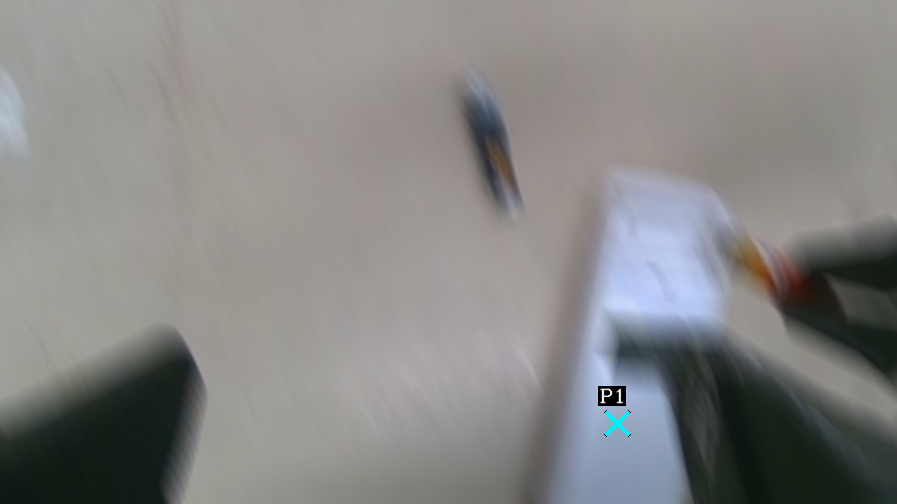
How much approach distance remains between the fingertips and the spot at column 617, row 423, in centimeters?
Looks like 7.1 cm.
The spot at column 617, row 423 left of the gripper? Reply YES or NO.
NO
